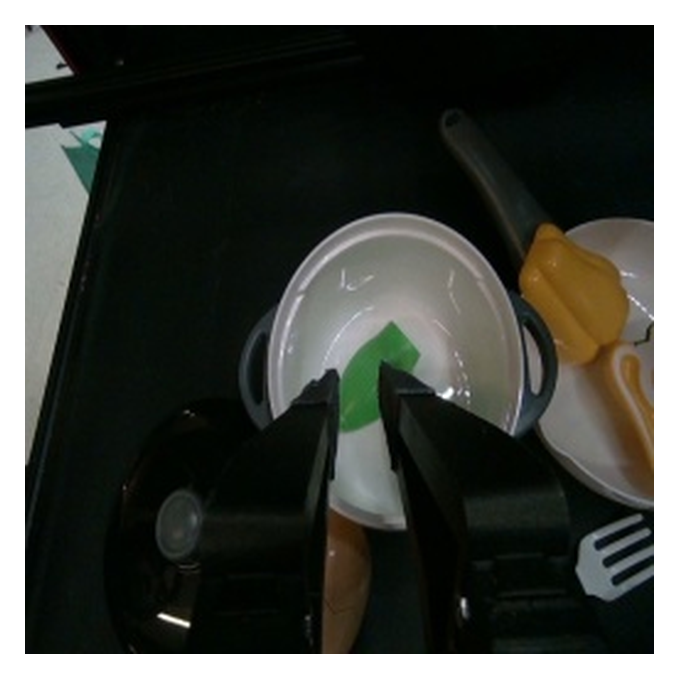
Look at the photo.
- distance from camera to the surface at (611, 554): 8.0 inches.
